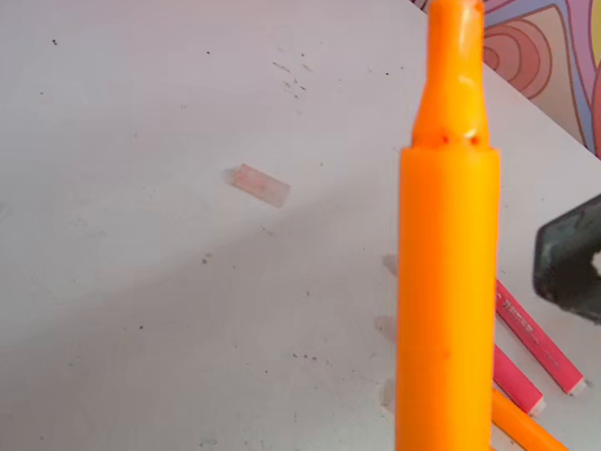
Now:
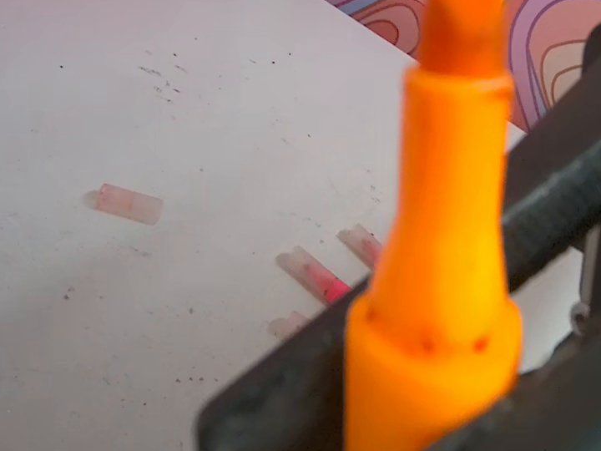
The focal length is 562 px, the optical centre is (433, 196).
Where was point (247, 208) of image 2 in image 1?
[359, 206]
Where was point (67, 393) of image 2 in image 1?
[201, 349]
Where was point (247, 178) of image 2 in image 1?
[360, 178]
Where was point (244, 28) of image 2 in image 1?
[362, 38]
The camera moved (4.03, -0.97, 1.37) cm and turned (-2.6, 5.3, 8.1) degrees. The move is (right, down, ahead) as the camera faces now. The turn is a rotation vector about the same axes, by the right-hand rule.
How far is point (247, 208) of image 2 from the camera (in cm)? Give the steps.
In image 1: (359, 206)
Lens distortion: small
Corrected for the turn = (359, 206) rotated by (2.6, -5.3, -8.1) degrees = (306, 195)
Shift in x = 306 - 247 = 59 px
Pixels from centre = 306 - 433 = -127 px
Depth = (focal length * move right - pixels from centre * move ahead) / shift = (562 * 4.03 - (-127) * 1.37) / 59 = (2264.86 - (-173.99)) / 59 = 2438.85 / 59 = 41.3 cm
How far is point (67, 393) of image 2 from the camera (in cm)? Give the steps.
In image 1: (201, 349)
Lens distortion: small, but non-square pixels can throw off triangulation
Estimated depth: about 27.1 cm
